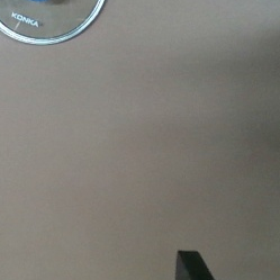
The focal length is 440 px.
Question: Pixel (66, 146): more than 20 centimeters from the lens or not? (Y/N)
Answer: Y

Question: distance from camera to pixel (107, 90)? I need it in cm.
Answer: Roughly 58.4 centimeters.

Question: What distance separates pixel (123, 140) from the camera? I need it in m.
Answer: The depth is 0.605 meters.

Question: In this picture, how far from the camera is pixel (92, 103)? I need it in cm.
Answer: Estimated at 58.6 centimeters.

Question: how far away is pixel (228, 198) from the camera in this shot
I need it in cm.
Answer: Pixel (228, 198) sits about 64.8 centimeters away.

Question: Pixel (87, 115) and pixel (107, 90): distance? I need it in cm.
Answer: 4.4 centimeters

